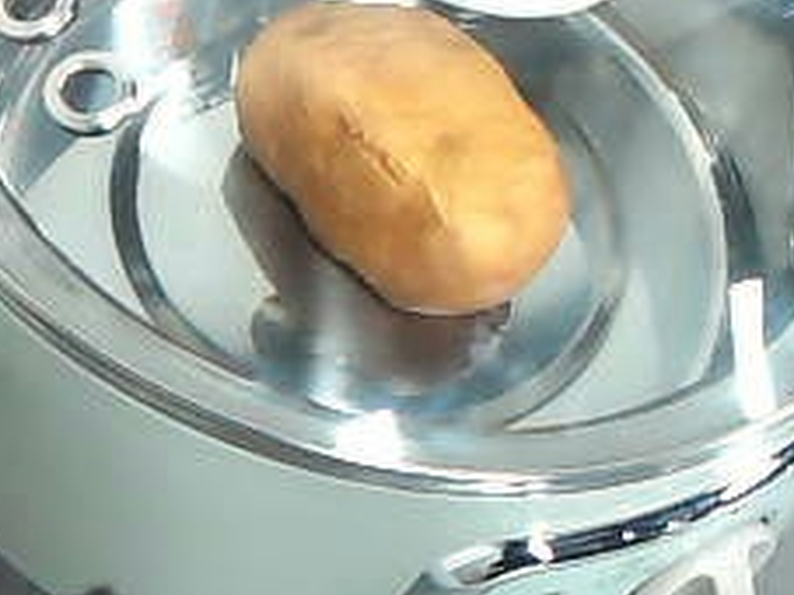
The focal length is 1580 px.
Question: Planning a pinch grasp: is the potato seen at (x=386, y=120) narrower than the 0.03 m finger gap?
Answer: no

